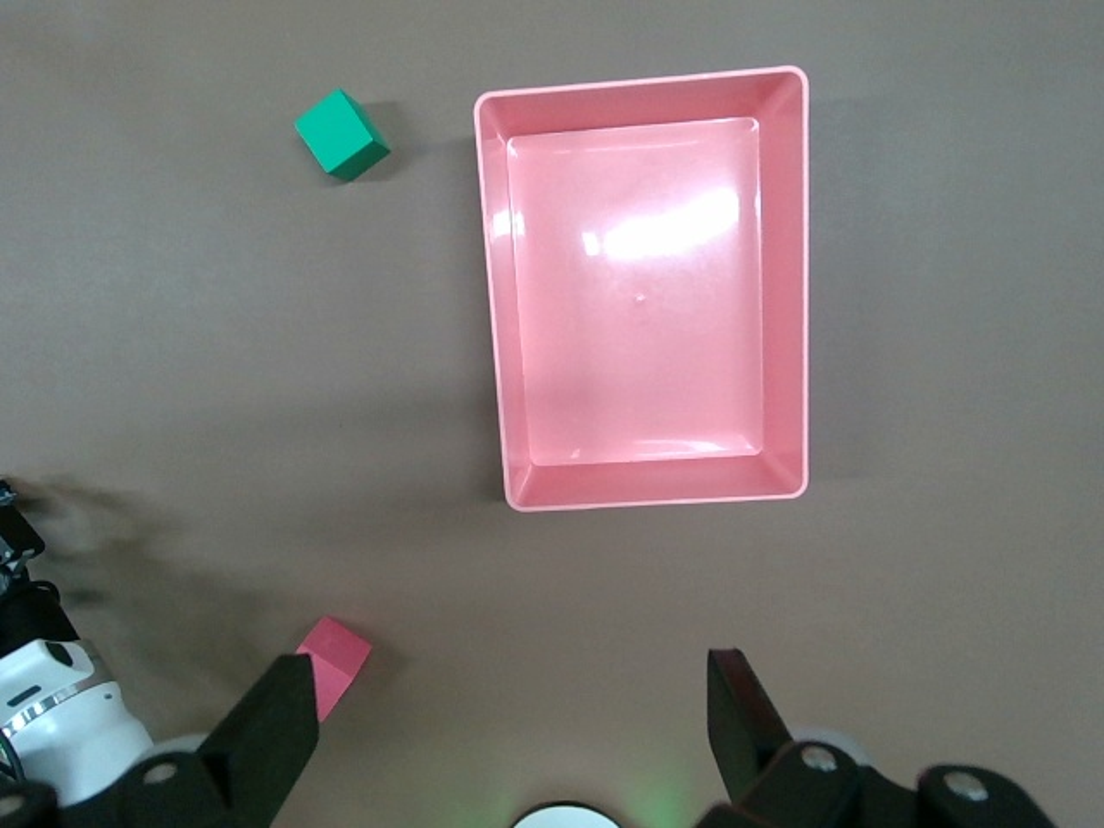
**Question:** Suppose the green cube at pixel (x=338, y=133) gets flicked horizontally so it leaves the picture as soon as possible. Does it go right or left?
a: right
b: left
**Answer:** b: left

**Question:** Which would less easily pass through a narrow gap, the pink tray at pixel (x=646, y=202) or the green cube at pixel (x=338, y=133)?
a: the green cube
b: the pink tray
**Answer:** b: the pink tray

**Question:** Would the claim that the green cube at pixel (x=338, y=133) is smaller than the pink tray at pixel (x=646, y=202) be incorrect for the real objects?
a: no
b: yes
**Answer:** a: no

